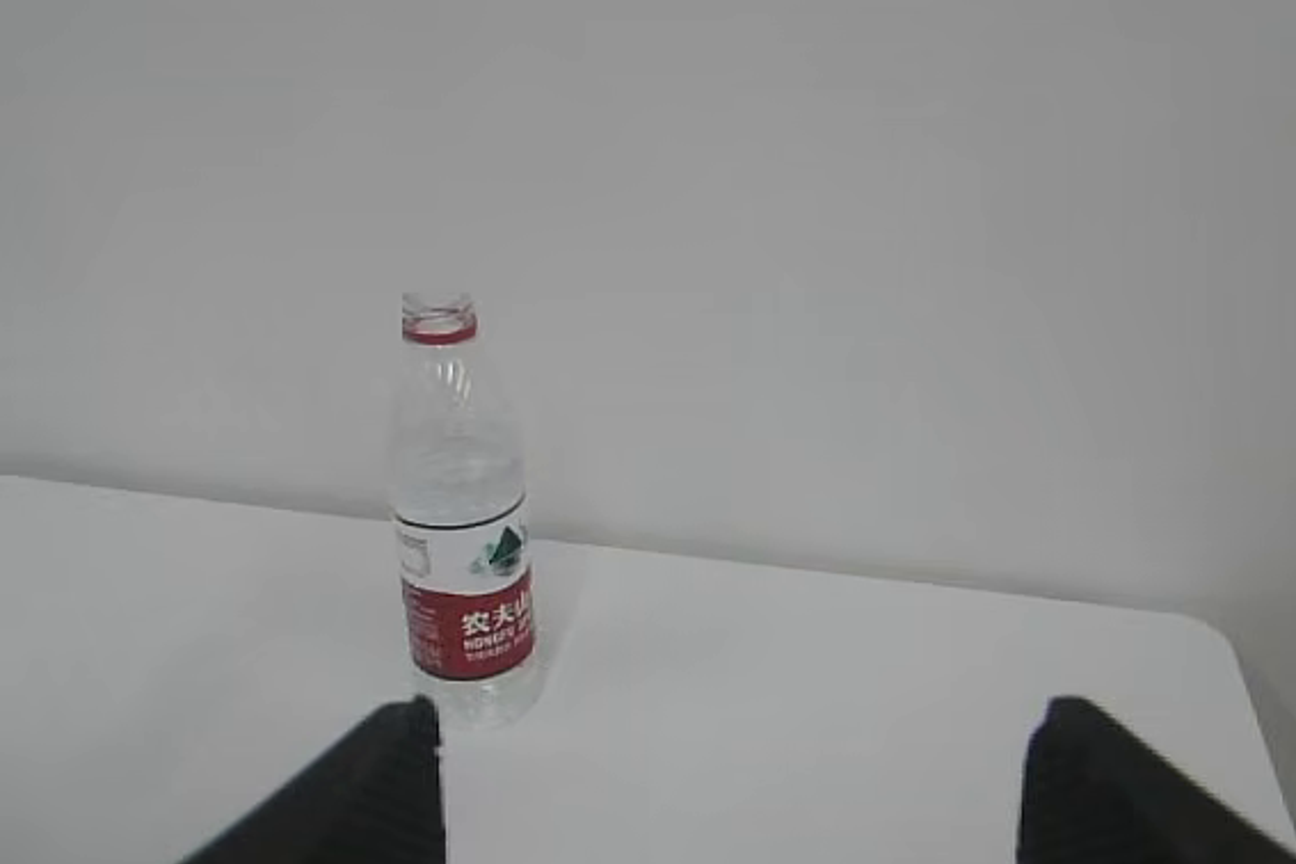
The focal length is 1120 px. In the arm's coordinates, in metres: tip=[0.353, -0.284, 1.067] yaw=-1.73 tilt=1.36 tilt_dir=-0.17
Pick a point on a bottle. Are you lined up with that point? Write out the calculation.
Bottle: at (460, 492)
Going straight down, the gripper lands: below the picture
Gap right in the picture ≈ -0.103 m
Gap up in the picture ≈ 0.332 m
Picture right, in the arm's axes = (cos(yaw), sin(yaw)) = (cos(-1.73), sin(-1.73)) = (-0.159, -0.987)
Picture up, in the arm's axes = (-sin(yaw), cos(yaw)) = (0.987, -0.159)
Move = gap right * picture right + gap up * picture up = -0.103 * (-0.159, -0.987) + 0.332 * (0.987, -0.159) = (0.344, 0.049) m
Target = tip + move = (0.353, -0.284) + (0.344, 0.049) = (0.697, -0.235) m
Distance to move = sqrt(0.344^2 + 0.049^2) = 0.347 m
Lined up (within 0.02 m)? 0.347 >= 0.02, so no
